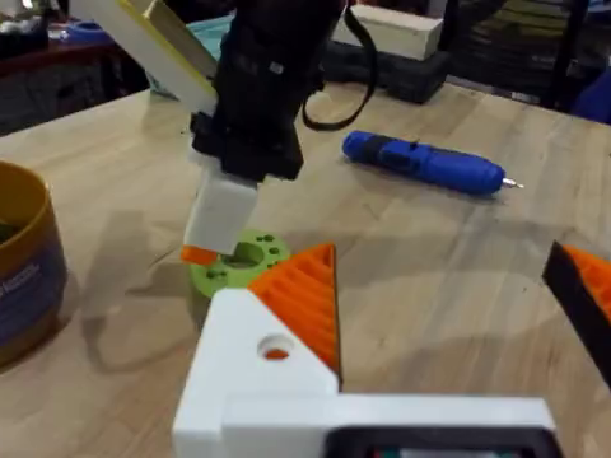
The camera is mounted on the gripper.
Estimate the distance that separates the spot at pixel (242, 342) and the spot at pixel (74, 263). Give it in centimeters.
Roughly 36.3 centimeters
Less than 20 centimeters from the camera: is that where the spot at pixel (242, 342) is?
Yes
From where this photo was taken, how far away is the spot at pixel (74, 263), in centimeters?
Roughly 41.8 centimeters
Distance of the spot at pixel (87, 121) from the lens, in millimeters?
Roughly 646 millimeters
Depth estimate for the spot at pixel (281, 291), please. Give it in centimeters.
Roughly 12.9 centimeters
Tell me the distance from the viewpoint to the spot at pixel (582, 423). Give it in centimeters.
Roughly 31.5 centimeters
